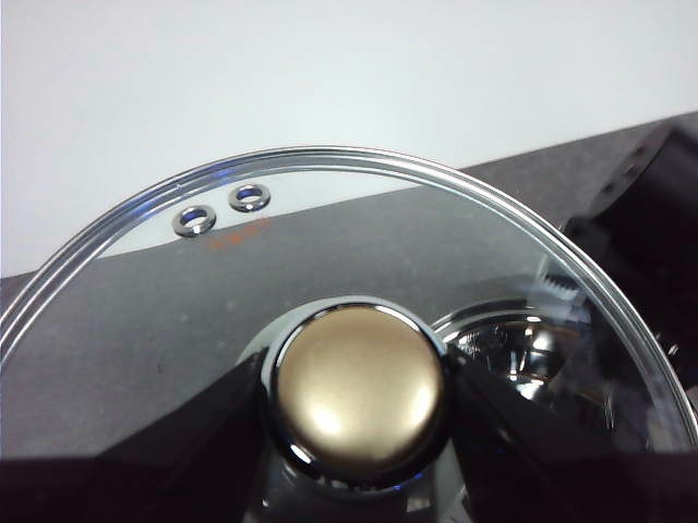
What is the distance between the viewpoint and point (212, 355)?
0.641 metres

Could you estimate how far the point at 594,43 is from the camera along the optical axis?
809 mm

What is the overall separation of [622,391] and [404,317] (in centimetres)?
14.9

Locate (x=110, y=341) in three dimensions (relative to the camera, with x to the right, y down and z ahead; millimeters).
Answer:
(-337, 109, 681)

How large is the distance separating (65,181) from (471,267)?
2.024 feet

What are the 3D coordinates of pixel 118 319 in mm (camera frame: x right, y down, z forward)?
(-343, 83, 714)

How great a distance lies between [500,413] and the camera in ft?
0.302

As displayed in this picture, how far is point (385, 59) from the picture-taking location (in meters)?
0.753

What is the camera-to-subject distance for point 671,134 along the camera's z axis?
237mm

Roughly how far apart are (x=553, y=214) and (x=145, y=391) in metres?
0.631

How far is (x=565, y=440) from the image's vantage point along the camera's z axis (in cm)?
8.3

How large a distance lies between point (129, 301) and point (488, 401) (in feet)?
2.445

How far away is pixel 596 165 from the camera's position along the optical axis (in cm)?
86.4

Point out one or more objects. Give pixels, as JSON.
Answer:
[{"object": "glass lid", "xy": [328, 251]}]

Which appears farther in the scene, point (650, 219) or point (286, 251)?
point (286, 251)

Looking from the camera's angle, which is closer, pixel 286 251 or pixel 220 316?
pixel 220 316

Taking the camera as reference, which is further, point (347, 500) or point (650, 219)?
point (650, 219)

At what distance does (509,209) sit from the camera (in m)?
0.217
